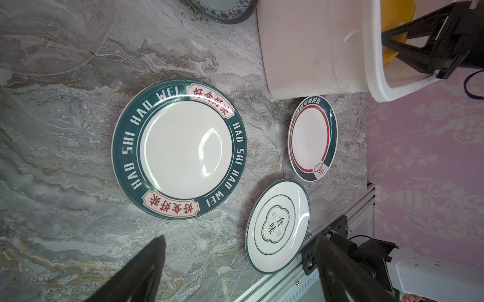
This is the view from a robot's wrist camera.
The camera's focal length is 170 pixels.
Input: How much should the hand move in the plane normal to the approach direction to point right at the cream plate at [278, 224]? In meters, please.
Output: 0.084 m right and 0.208 m down.
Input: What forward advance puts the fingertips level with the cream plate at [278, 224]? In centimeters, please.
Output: 19.0 cm.
